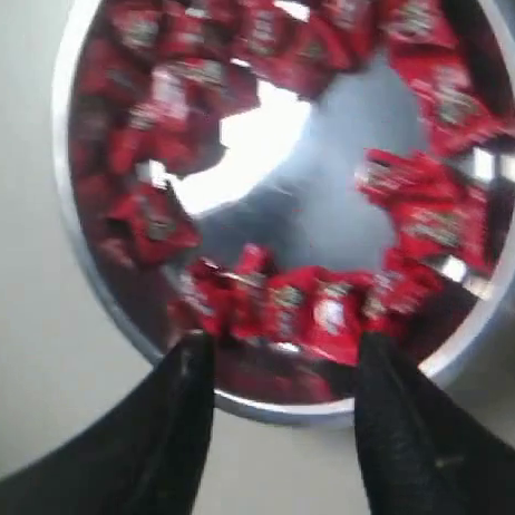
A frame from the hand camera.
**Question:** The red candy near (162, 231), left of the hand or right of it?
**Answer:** left

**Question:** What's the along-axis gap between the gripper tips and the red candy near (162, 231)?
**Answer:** 167 mm

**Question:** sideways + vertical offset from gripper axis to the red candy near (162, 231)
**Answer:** left by 65 mm and down by 32 mm

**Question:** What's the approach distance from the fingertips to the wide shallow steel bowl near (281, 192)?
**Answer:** 163 mm

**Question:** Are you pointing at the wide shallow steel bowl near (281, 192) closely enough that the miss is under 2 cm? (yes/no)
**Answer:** yes

